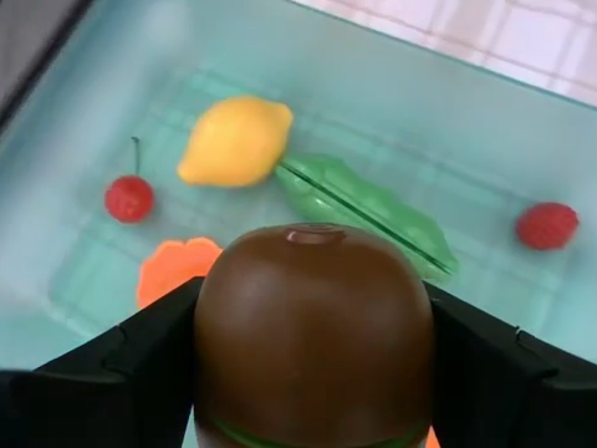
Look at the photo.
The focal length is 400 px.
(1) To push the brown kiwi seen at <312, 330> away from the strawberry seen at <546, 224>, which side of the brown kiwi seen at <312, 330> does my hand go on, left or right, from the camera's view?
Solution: right
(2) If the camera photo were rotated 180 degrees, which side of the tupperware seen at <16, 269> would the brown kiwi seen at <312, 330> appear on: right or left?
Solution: left
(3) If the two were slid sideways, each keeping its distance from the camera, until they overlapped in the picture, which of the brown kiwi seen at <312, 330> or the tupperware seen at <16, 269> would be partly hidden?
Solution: the tupperware
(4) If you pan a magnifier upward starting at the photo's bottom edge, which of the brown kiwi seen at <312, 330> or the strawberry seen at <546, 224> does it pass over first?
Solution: the brown kiwi
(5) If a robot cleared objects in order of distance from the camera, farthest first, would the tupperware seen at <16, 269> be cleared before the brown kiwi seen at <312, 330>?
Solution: yes
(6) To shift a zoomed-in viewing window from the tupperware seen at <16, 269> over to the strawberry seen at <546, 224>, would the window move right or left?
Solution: right
